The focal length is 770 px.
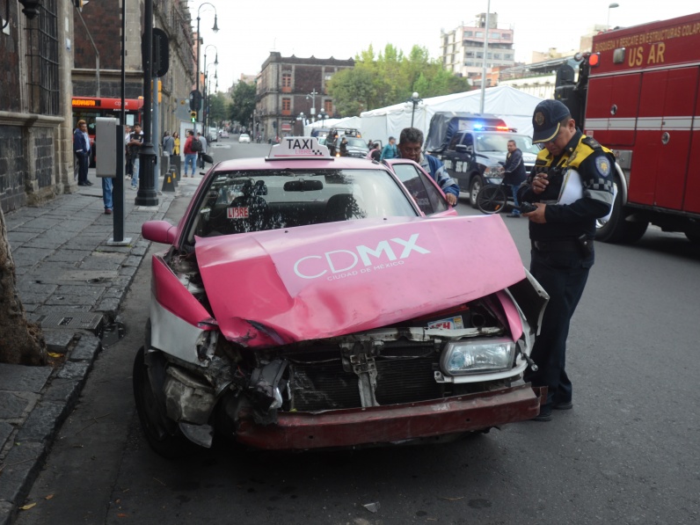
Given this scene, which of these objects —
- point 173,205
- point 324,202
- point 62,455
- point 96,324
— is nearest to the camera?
point 62,455

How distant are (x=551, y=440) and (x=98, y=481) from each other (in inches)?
94.7

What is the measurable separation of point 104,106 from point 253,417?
32.8m

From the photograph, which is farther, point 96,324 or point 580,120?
point 580,120

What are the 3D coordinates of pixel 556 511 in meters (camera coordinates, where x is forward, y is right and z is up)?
(3.40, 0.91, -1.10)

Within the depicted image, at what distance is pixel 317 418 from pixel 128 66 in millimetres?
34024

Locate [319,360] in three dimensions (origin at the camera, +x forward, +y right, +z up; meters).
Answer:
(3.56, -0.14, -0.45)

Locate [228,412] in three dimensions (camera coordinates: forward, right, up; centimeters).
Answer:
(337, -53, -66)

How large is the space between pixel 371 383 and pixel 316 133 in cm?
4795

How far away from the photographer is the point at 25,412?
14.0ft

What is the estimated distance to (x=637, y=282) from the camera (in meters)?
9.27

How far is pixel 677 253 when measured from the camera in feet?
39.2

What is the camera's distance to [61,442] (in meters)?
4.16

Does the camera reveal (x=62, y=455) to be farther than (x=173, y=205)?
No

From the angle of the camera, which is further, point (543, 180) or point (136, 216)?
point (136, 216)

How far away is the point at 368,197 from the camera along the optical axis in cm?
529

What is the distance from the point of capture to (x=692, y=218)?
10841 millimetres

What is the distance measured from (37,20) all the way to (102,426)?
13053 millimetres

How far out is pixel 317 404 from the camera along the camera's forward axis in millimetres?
3481

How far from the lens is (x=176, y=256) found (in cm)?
467

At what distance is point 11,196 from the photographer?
13.5 m

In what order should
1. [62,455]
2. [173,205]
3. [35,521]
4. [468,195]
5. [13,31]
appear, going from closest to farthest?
[35,521], [62,455], [13,31], [173,205], [468,195]

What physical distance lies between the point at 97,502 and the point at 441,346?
172 centimetres
